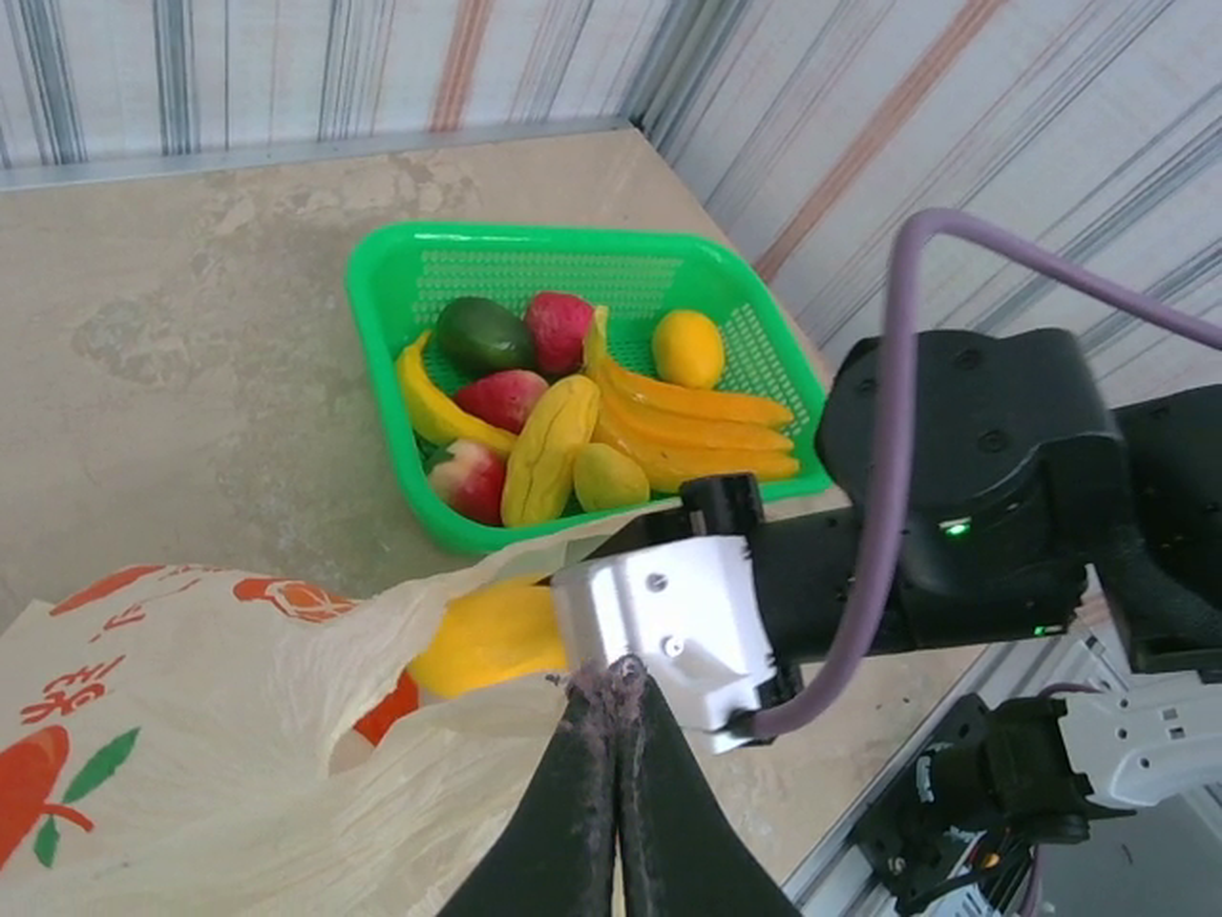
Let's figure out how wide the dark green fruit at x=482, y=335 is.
7.3 centimeters

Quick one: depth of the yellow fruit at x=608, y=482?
52.1 centimeters

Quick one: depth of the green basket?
55.0 centimeters

